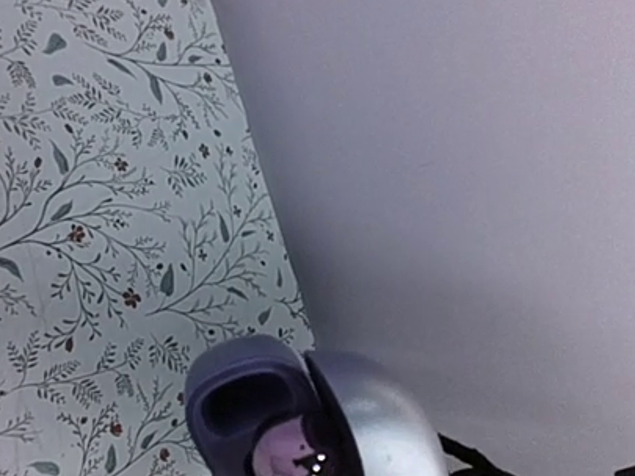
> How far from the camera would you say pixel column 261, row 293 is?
61.1 cm.
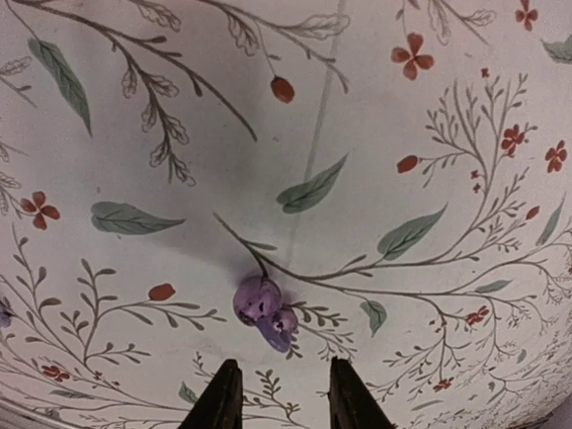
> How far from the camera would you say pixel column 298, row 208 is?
11.0 cm.
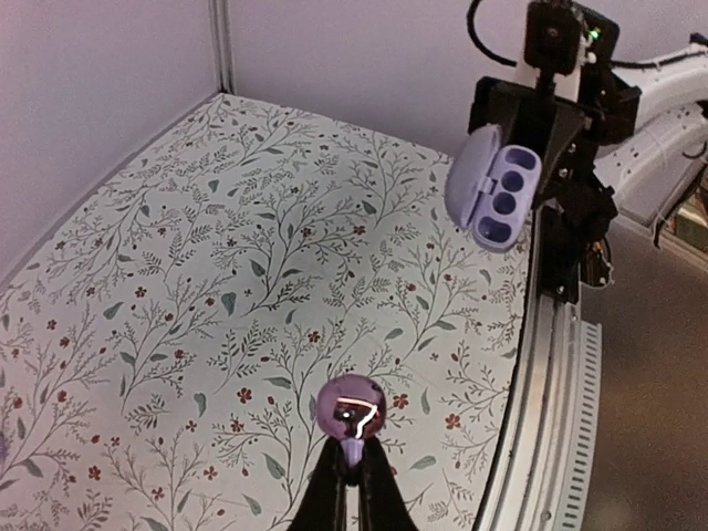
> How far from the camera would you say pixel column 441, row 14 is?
54.6 cm.
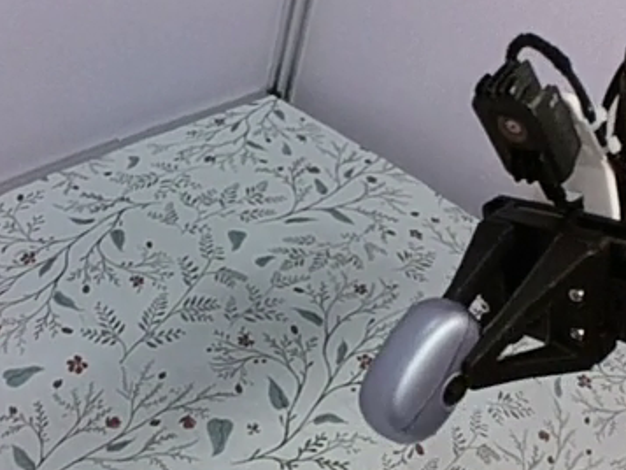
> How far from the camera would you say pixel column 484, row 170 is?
76.8 cm.
